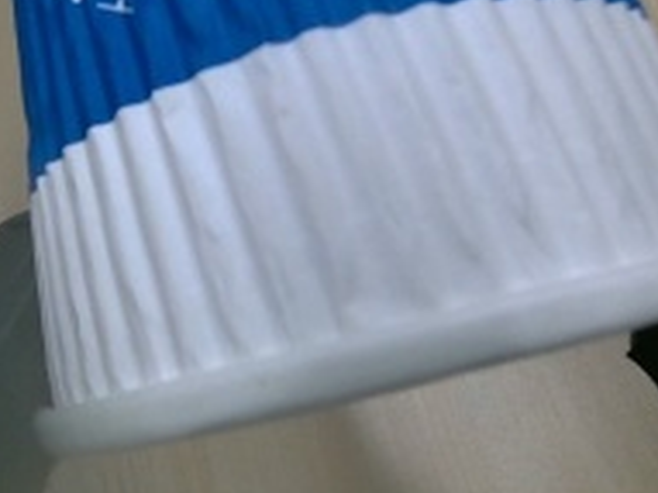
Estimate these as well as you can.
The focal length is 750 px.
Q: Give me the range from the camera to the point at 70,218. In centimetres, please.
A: 6.0 centimetres
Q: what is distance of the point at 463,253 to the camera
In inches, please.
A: 2.1 inches
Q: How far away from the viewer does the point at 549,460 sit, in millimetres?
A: 166 millimetres
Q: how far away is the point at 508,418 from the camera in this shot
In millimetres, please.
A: 170 millimetres
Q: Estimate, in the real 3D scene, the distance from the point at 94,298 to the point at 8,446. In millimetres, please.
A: 18 millimetres
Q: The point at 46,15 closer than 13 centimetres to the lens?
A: Yes
